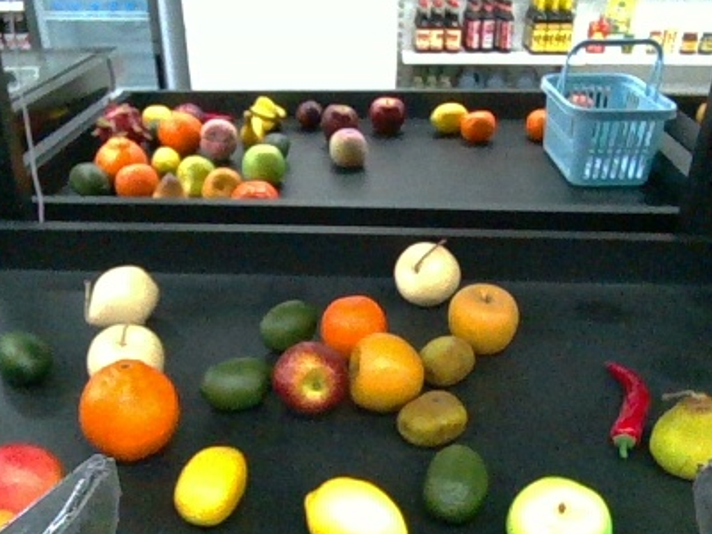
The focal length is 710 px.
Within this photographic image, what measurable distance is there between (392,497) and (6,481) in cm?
34.2

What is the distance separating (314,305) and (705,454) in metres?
0.53

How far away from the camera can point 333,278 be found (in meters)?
1.07

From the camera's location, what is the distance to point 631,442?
0.71 m

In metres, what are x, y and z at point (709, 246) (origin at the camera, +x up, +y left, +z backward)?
(0.029, -0.511, -1.036)

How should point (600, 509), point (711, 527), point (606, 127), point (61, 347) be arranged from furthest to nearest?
point (606, 127), point (61, 347), point (600, 509), point (711, 527)

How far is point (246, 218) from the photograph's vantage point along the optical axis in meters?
1.18

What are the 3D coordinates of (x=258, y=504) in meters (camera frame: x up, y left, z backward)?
(-0.224, 0.091, -0.650)

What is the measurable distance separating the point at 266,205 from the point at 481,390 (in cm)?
52.5

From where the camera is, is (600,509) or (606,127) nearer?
(600,509)

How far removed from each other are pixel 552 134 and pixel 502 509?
1.13 m

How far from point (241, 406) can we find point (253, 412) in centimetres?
1.6

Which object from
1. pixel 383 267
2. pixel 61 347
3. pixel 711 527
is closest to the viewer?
pixel 711 527

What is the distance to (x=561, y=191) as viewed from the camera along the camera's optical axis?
1440 millimetres

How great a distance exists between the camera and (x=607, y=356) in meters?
0.87

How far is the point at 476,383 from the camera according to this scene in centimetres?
82.5

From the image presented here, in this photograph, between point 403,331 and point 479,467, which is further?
point 403,331

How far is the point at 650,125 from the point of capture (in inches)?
55.92

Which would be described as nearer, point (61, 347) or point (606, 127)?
point (61, 347)

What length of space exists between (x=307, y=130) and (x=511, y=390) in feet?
3.88

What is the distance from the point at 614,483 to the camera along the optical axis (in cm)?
67.3

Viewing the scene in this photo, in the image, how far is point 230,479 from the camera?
2.074 feet

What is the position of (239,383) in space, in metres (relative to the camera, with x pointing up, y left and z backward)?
(-0.128, 0.128, -0.767)
